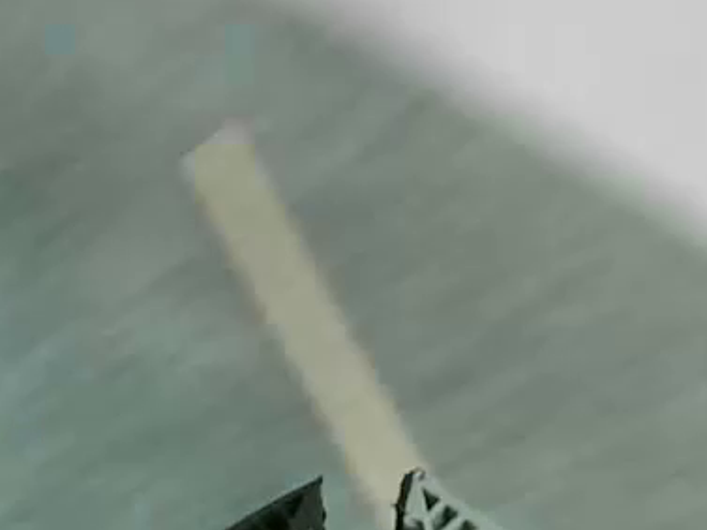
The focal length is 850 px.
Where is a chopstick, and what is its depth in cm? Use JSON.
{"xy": [299, 309], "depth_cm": 21.7}
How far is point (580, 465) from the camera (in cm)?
20.5
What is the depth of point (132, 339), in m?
0.205
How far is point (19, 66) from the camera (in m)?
0.246
